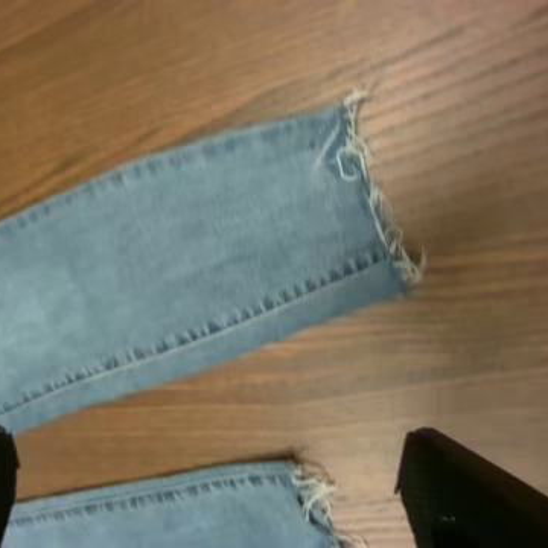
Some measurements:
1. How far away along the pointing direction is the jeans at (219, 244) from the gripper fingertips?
9.8 inches in the pointing direction.
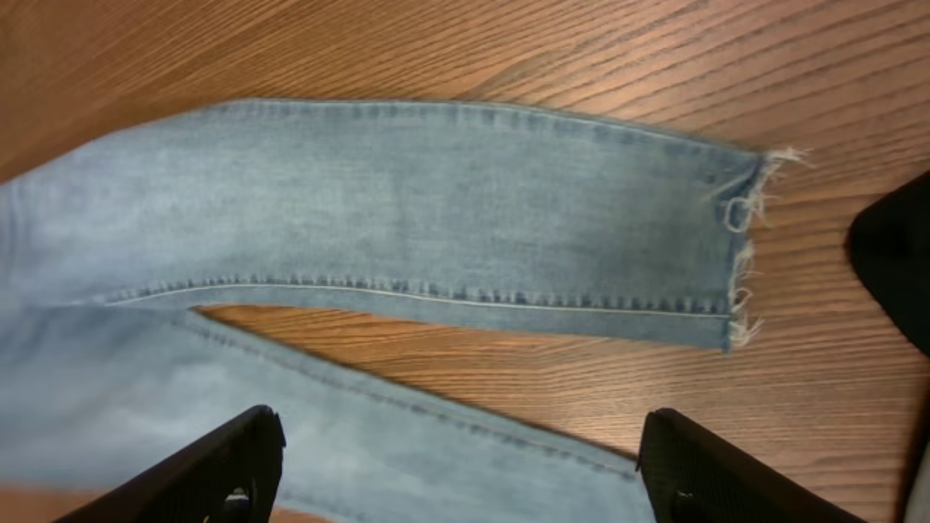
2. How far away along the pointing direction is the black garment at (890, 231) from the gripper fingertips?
6.2 inches in the pointing direction.
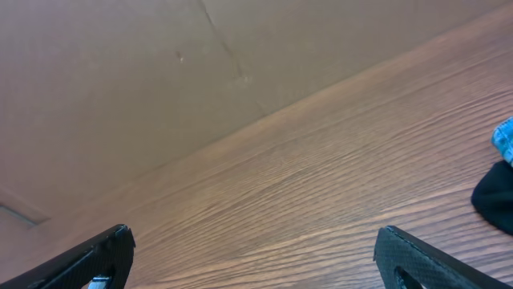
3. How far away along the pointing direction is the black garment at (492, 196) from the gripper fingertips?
4.4 inches in the pointing direction.
